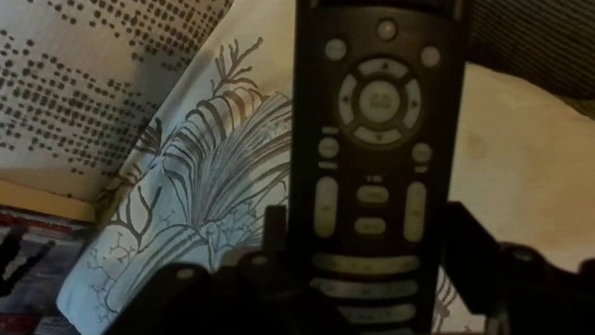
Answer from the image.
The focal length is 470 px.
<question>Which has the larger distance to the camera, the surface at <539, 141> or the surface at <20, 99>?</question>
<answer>surface at <20, 99></answer>
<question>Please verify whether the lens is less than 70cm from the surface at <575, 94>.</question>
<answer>Yes</answer>
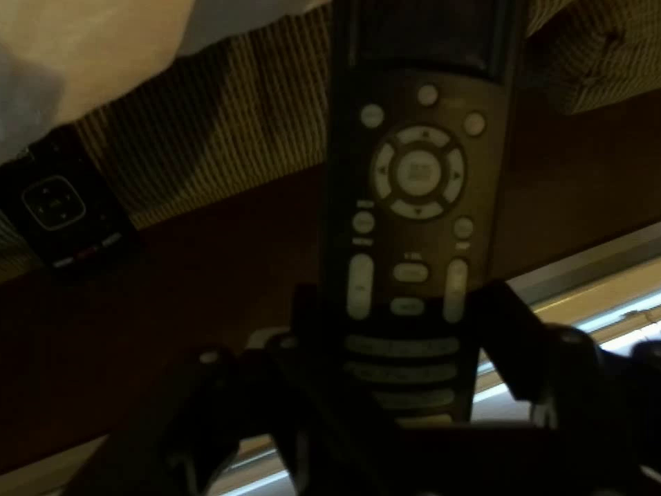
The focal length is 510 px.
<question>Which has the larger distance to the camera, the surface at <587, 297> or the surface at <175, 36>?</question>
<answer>surface at <587, 297></answer>
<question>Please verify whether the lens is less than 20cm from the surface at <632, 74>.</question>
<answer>No</answer>
